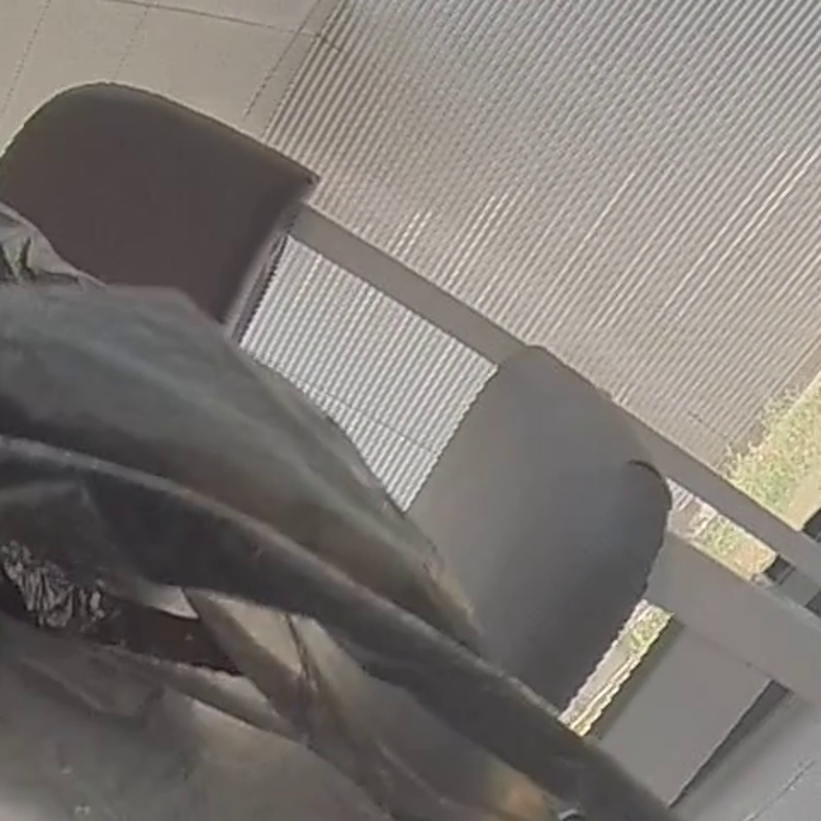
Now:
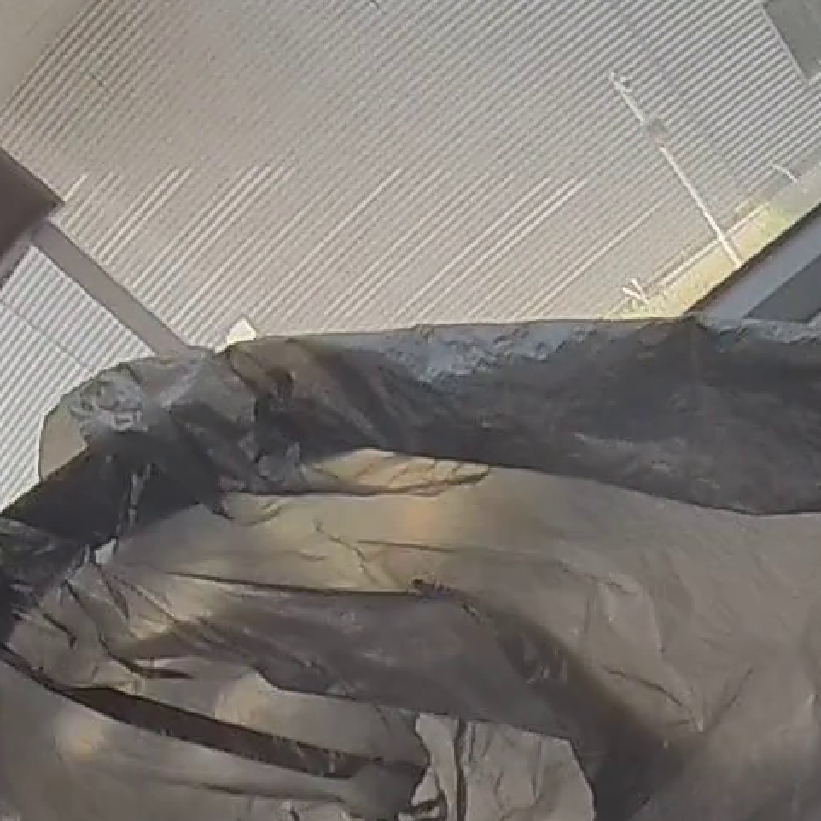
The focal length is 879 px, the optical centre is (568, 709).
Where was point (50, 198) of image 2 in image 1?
[299, 177]
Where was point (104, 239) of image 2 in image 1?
[375, 231]
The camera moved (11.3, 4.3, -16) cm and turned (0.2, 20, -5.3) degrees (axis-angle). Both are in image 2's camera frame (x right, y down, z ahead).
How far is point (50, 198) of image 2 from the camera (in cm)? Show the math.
In image 1: (299, 177)
Lens distortion: too large to triangulate
Estimated depth ≈ 57.1 cm
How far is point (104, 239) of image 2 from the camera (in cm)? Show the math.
In image 1: (375, 231)
Lens distortion: too large to triangulate
Estimated depth ≈ 73.5 cm
